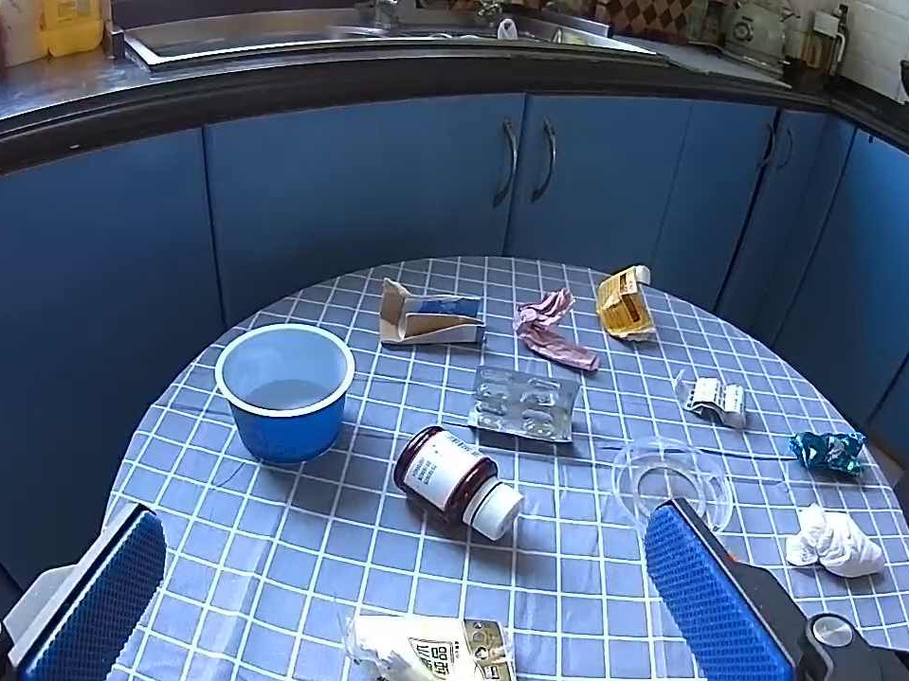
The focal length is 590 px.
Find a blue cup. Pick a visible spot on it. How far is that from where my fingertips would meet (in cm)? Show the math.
Where the fingertips would meet: at (402, 505), depth: about 13.1 cm
Blue cup: at (281, 377), depth: about 39.8 cm
Ahead = object depth - fingertip depth = 39.8 - 13.1 = 26.7 cm
Right of the fingertips: about -8.3 cm
Down from the fingertips: about -1.8 cm
Straight-line distance = sqrt(ahead^2 + right^2 + down^2) = sqrt(26.7^2 + (-8.3)^2 + (-1.8)^2) = 28.0 cm
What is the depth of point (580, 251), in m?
0.851
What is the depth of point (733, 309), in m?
1.340
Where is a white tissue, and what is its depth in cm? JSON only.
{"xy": [829, 539], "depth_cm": 29.4}
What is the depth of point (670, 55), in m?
0.901
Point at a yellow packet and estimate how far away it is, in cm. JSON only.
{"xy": [619, 295], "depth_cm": 49.1}
